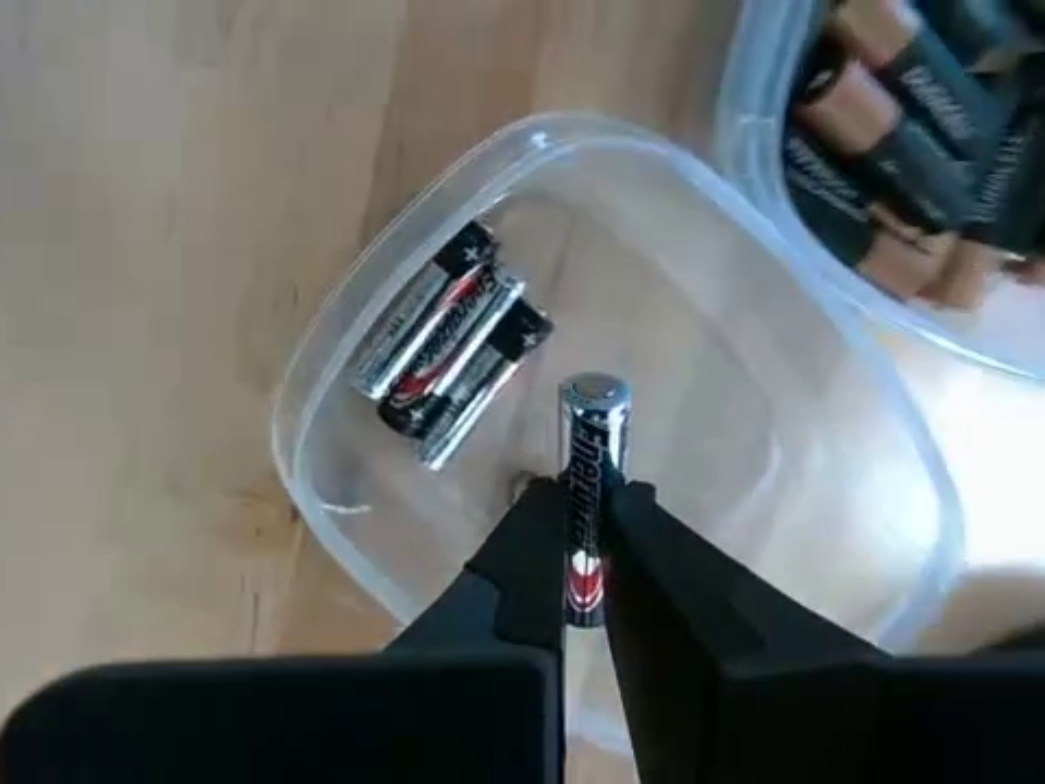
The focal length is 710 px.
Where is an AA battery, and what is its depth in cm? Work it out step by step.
Position in the image: (591, 445)
Edges: (595, 373), (595, 626)
Apparent size = 626 - 373 = 253 px
Real size ≈ 3.6 cm
Distance from the camera = focal length * real size / apparent size = 710 * 3.6 / 253 = 10.1 cm
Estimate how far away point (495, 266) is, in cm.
15.5
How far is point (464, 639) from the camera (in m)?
0.061
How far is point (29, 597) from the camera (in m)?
0.155
